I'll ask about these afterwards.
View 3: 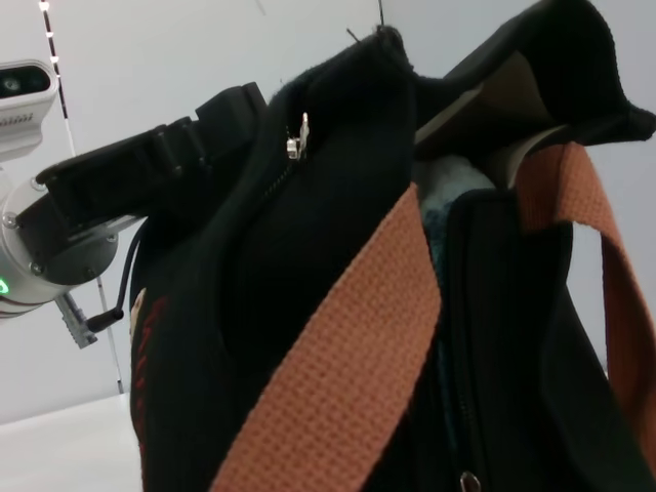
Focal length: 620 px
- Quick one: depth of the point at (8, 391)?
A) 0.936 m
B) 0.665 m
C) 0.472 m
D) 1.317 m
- B) 0.665 m
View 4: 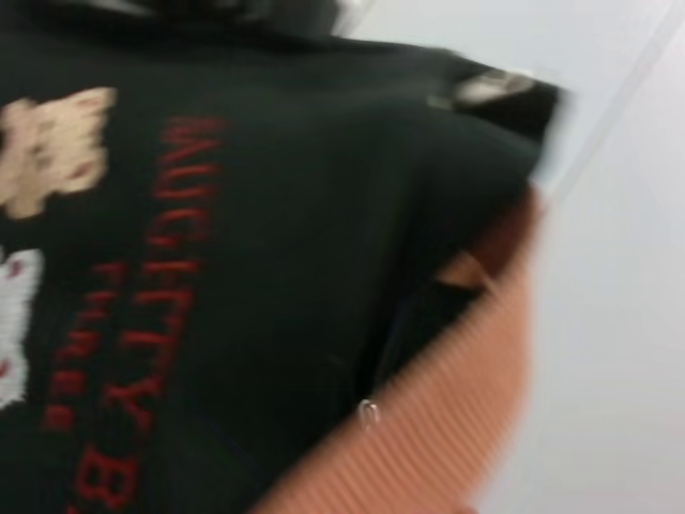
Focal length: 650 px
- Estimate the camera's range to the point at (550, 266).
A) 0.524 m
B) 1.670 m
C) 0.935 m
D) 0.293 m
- A) 0.524 m
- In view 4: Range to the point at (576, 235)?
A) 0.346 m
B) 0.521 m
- B) 0.521 m
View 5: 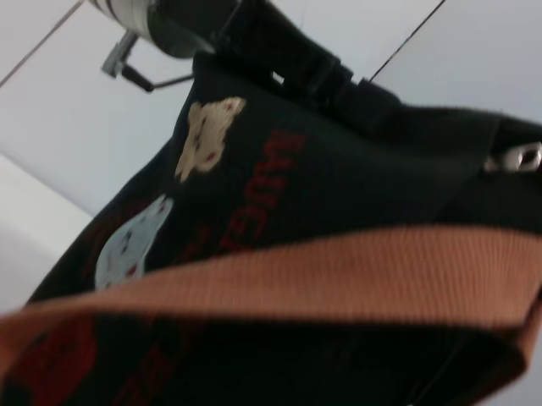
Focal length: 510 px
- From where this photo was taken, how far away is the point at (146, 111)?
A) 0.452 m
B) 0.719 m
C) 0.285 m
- B) 0.719 m
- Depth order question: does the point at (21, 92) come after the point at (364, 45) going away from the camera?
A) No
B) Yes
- A) No
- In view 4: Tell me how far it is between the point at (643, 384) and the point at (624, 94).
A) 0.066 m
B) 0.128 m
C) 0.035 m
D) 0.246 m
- D) 0.246 m
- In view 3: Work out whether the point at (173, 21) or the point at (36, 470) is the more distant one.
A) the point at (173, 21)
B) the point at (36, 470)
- A) the point at (173, 21)
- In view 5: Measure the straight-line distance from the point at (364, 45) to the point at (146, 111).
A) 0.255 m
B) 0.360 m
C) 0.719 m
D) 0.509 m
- B) 0.360 m
